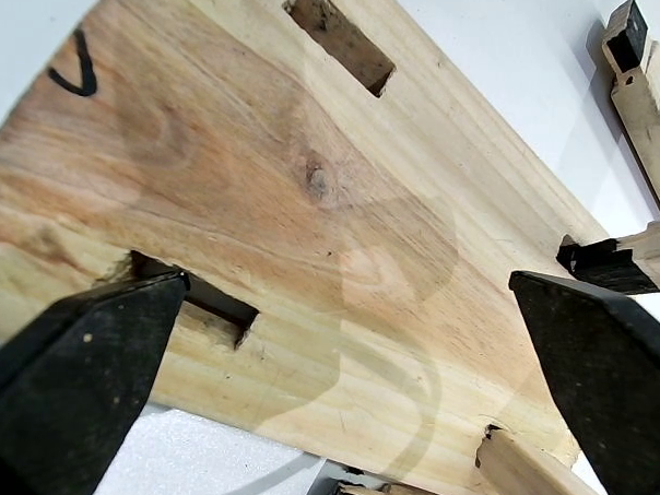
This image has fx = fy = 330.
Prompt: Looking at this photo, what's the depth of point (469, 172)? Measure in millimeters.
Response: 144

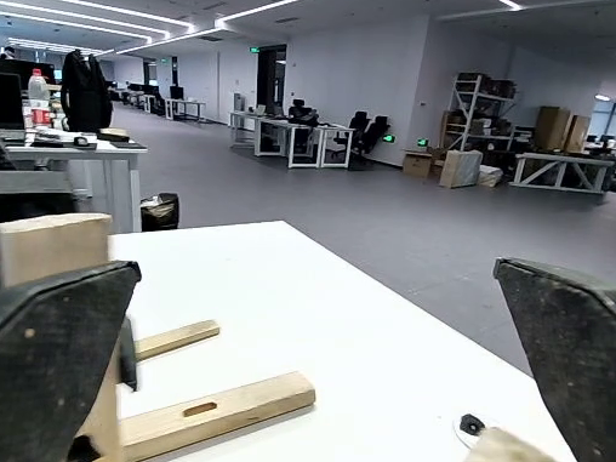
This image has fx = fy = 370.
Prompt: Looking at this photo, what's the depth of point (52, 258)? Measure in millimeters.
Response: 149

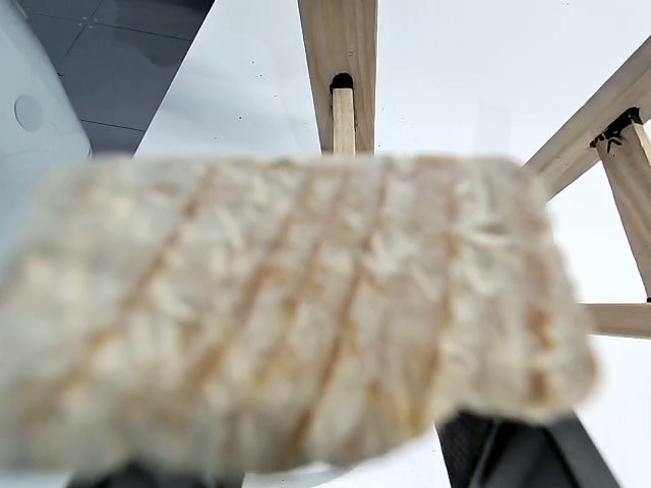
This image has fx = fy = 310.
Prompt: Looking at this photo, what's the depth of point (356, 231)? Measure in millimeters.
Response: 61

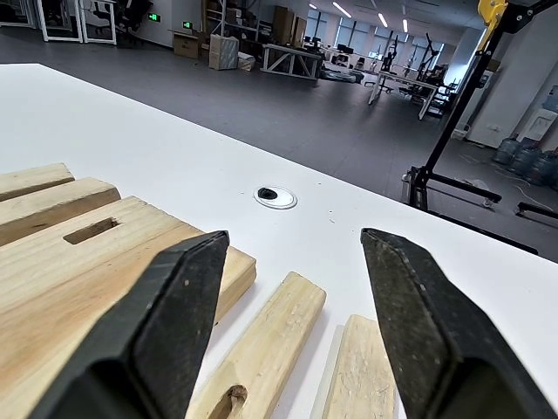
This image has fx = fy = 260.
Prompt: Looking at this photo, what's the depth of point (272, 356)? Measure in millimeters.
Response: 159

